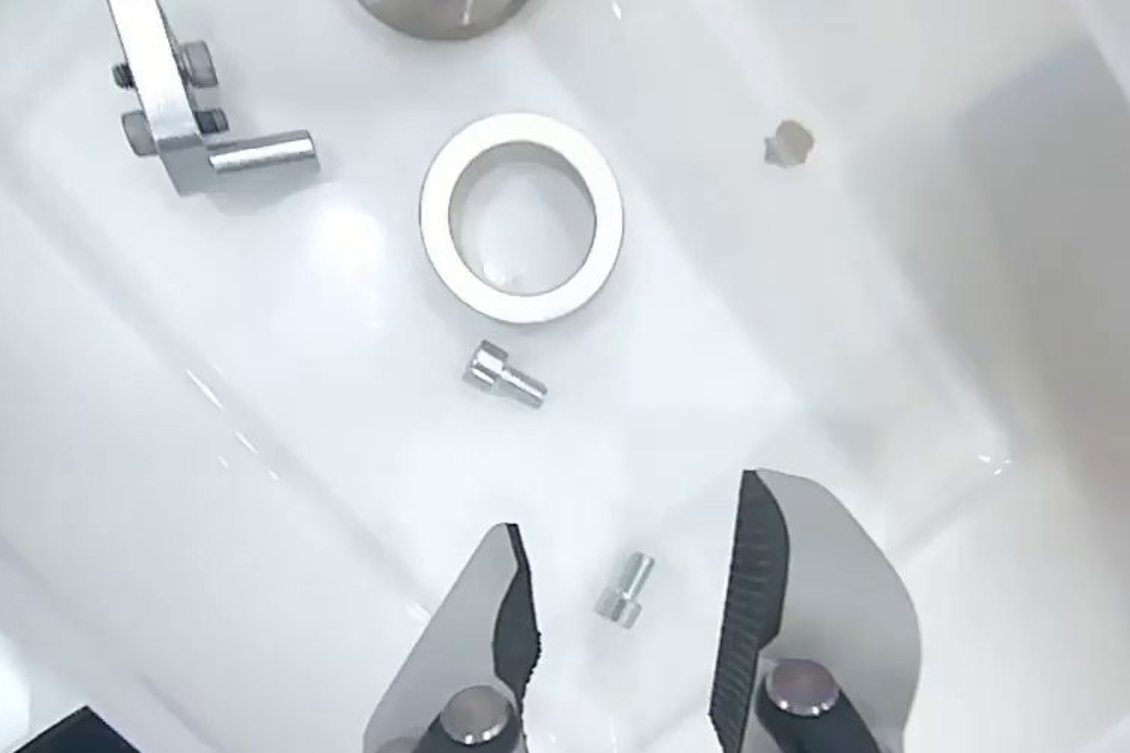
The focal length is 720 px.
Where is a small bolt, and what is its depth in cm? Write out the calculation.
Pixel: (492, 375)
Opposite edges: (472, 358), (544, 400)
Span in the image = sqrt((544 - 472)^2 + (400 - 358)^2) = 83 px
True span: about 2.3 cm
Distance from the camera = focal length * true span / span in the image = 720 * 2.3 / 83 = 20.0 cm
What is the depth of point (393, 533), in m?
0.211
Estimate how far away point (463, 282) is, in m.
0.189
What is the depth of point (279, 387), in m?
0.199
